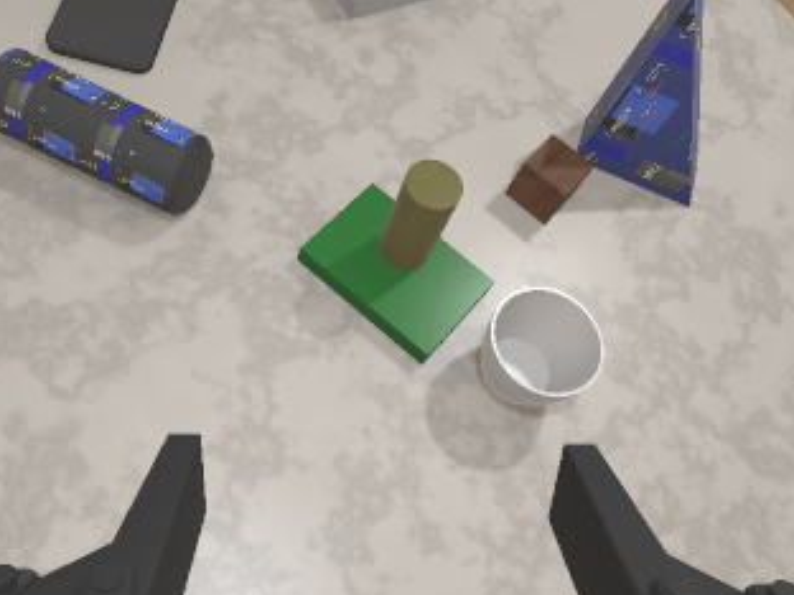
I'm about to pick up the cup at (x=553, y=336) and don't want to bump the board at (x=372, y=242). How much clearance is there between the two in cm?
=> 2
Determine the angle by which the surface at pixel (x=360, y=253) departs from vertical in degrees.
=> 90
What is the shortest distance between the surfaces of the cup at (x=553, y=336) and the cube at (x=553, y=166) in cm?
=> 9
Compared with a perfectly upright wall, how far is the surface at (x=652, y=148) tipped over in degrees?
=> 0
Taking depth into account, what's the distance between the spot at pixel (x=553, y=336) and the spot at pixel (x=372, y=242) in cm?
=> 13
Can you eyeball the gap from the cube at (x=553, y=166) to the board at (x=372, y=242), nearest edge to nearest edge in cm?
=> 8
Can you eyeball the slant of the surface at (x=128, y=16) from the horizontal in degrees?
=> 0
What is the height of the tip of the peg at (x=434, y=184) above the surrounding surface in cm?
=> 7
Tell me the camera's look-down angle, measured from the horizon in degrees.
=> 59
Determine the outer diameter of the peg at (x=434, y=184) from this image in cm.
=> 3
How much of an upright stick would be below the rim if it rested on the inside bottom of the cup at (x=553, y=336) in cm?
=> 5
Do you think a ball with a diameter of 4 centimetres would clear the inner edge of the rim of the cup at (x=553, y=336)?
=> yes
